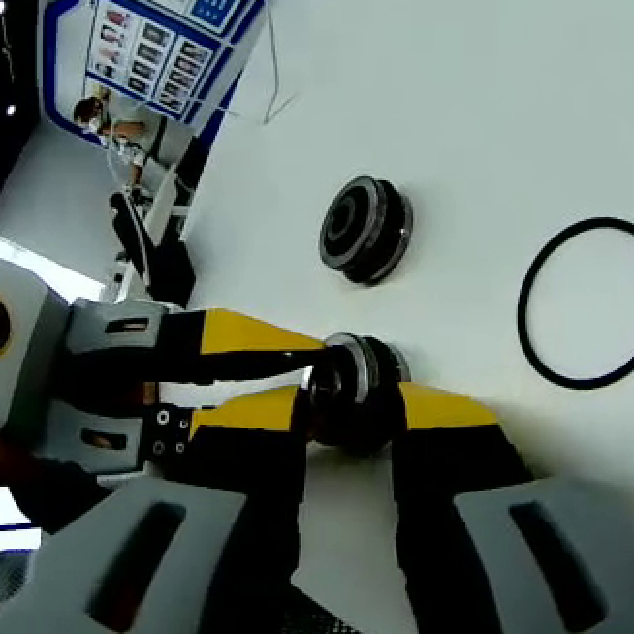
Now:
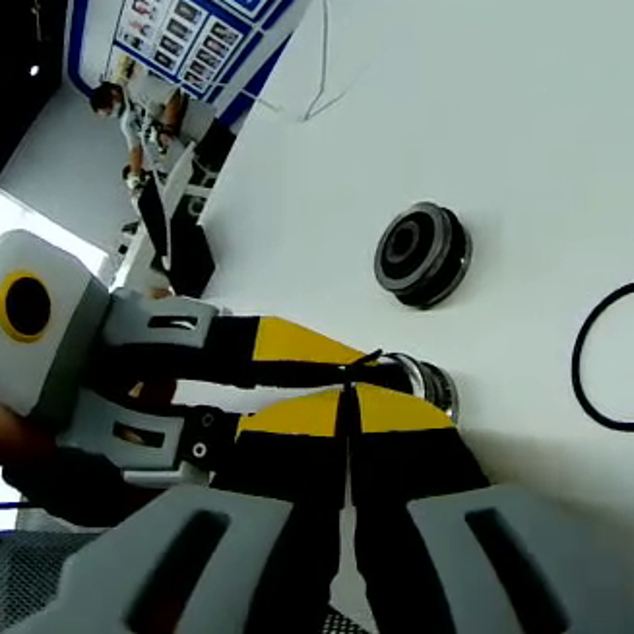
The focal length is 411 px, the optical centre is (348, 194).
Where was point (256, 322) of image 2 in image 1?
[203, 316]
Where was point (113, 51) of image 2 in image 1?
[86, 82]
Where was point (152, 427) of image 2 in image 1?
[115, 430]
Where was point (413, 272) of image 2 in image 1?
[352, 246]
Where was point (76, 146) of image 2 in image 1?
[61, 181]
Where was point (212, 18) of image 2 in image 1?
[180, 38]
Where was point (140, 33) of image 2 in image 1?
[111, 61]
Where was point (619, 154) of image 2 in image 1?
[550, 96]
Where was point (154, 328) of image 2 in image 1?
[110, 333]
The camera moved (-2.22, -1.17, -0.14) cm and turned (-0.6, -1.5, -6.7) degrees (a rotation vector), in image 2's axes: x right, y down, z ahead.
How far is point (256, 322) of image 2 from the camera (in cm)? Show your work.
In image 1: (203, 316)
Lens distortion: too large to triangulate
Depth ≈ 14.9 cm
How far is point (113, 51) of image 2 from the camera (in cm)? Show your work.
In image 1: (86, 82)
Lens distortion: too large to triangulate
Depth ≈ 330.2 cm
